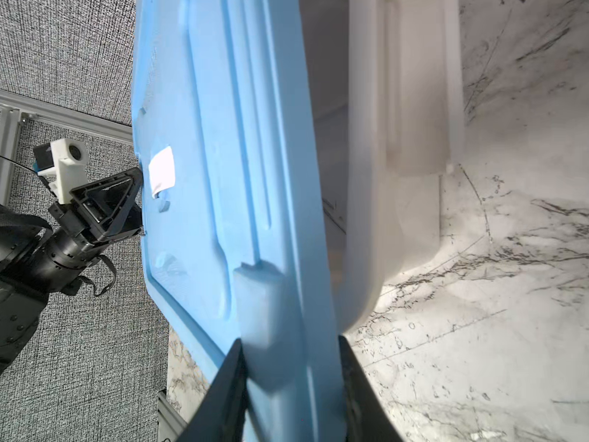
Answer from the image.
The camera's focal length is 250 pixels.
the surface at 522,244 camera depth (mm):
195
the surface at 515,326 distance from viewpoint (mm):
195
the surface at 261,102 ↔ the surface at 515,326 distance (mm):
242
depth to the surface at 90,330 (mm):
652
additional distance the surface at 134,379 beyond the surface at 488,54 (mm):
490
